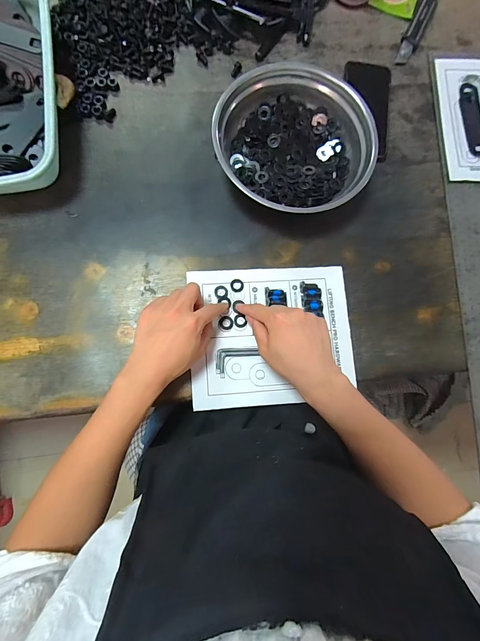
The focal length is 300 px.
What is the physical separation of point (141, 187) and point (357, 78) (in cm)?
39.2

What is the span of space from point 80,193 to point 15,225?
99 millimetres

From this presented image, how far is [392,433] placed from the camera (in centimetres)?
32.9

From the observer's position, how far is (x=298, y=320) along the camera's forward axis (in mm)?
341

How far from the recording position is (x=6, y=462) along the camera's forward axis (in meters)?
1.01

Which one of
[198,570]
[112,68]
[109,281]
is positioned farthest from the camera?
[112,68]

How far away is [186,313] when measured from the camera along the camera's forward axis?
0.34m

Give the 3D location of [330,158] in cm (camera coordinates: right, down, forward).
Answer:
(13.8, -24.7, 46.2)

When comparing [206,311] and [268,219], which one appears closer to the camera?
[206,311]

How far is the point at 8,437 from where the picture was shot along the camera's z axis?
1.02 metres

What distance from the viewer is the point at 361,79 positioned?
492mm

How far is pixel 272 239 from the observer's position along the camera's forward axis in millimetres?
449

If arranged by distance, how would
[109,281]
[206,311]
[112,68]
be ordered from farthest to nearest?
[112,68]
[109,281]
[206,311]

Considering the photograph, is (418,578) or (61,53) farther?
(61,53)

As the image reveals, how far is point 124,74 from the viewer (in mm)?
475

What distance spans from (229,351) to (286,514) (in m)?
0.21

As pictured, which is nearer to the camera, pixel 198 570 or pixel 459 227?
pixel 198 570

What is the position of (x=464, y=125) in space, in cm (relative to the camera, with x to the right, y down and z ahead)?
(36.9, -32.1, 49.8)

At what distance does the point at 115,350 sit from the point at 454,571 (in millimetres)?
399

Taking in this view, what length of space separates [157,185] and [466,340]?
0.51 metres

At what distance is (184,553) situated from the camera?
8.35 inches

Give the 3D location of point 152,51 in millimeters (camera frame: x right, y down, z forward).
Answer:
(-137, -421, 474)

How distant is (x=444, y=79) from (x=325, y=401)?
1.910ft
